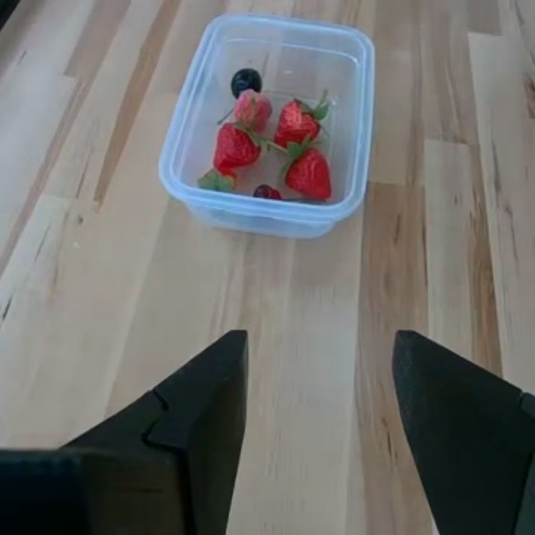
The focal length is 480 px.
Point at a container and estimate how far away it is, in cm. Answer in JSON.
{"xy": [309, 57], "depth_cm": 39.0}
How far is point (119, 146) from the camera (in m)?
0.34
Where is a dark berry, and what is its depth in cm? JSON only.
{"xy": [247, 80], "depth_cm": 35.6}
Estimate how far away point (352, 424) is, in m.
0.26
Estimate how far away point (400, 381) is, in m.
0.10
